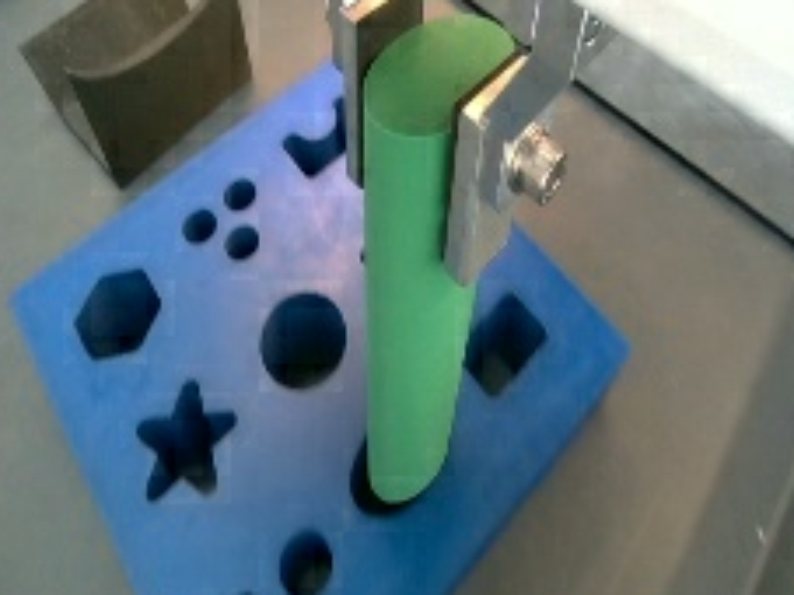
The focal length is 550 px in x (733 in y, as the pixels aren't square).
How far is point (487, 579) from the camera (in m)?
0.275
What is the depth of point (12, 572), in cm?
27.7
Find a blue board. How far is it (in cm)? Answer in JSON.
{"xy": [274, 593], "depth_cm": 22.7}
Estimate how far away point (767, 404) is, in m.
0.313
